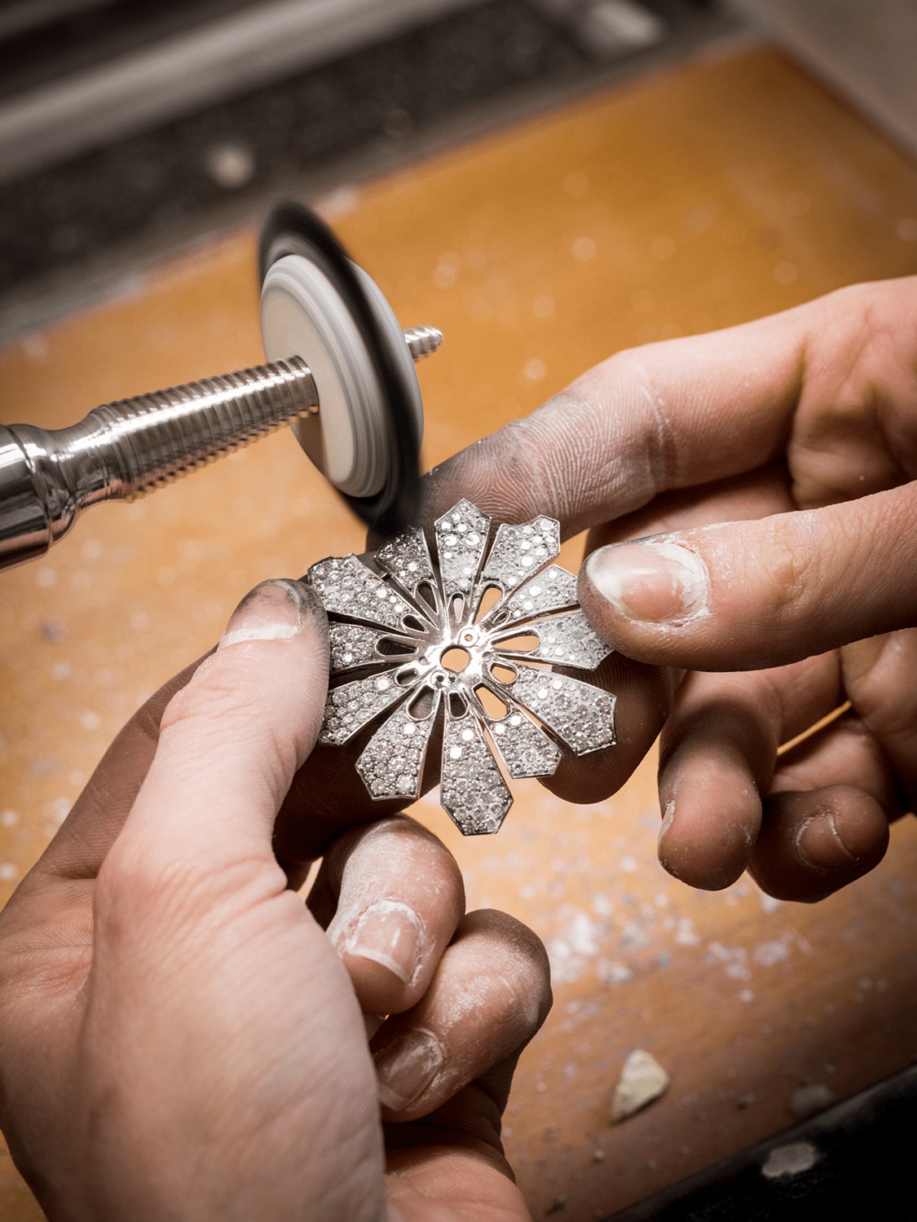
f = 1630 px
Between the polishing wheel seen at (342, 367) and the black rubber rim of wheel seen at (395, 391), the distance is 0.4 inches.
A straight line from the surface at (350, 831) to the flower-shaped clip seen at (462, 662) would be 1.5 inches long.
The depth of the threaded metal shaft seen at (196, 423) is 11.3 inches.
